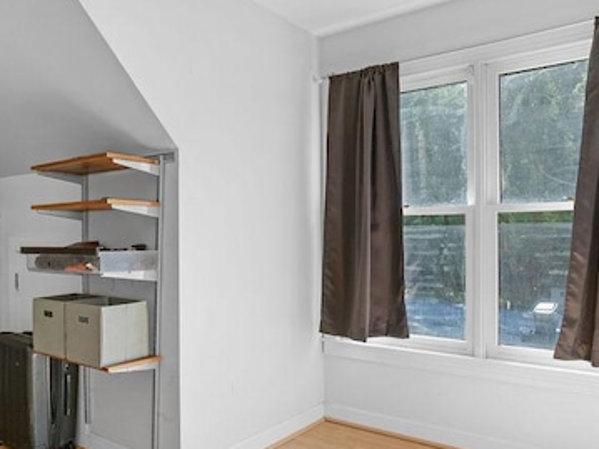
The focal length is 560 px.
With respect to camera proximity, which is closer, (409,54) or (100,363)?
(100,363)

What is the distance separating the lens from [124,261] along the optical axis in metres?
2.59

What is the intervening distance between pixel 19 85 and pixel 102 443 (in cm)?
202

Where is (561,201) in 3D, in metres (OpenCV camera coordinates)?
(1.34, -0.12, 3.17)

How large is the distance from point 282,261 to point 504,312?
1.27 metres

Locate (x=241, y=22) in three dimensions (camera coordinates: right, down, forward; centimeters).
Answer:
(-34, -115, 320)

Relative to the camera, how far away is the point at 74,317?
101 inches

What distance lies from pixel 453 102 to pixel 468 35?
0.37m

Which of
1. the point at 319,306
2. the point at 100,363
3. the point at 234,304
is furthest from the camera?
the point at 319,306

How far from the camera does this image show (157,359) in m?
2.70

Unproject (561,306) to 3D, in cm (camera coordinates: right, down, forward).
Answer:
(135, 43, 316)

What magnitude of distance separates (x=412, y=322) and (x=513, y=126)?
1.27m

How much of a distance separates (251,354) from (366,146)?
1434 mm

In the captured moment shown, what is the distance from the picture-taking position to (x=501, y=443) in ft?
10.5

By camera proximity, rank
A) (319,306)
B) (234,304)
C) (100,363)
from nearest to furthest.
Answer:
(100,363), (234,304), (319,306)

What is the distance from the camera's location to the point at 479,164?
3374mm

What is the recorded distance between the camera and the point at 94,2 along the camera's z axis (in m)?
2.33

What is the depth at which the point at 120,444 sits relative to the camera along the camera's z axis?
2.82m

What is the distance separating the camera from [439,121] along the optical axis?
356cm

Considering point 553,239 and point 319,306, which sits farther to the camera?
point 319,306

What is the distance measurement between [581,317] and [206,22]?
7.86 feet

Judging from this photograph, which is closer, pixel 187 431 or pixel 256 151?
pixel 187 431

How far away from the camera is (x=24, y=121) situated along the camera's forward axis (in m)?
3.14
